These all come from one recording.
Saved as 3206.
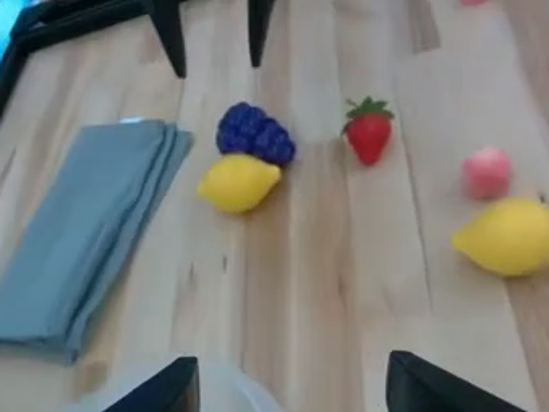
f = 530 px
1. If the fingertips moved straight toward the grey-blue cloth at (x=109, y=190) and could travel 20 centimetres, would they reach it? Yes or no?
no
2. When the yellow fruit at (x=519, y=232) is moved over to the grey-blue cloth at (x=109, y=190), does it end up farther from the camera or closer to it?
farther
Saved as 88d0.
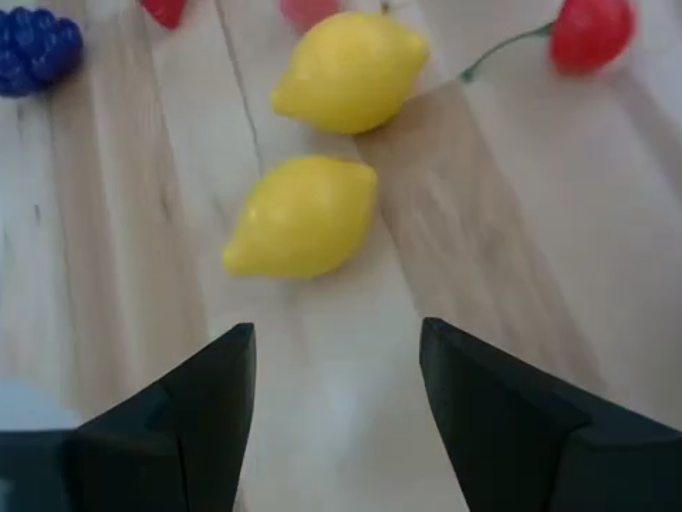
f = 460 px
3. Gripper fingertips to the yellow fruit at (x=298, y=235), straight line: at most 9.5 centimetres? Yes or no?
yes
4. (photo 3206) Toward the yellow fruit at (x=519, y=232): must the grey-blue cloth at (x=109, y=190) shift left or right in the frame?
right
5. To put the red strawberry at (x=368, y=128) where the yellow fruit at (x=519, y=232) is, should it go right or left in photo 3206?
right
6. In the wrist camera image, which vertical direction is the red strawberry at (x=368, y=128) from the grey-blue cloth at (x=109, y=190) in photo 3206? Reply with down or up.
up
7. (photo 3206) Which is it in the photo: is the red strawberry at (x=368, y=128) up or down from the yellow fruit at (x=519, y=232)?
up
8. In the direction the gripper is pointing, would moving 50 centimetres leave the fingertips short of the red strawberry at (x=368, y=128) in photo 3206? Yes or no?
no
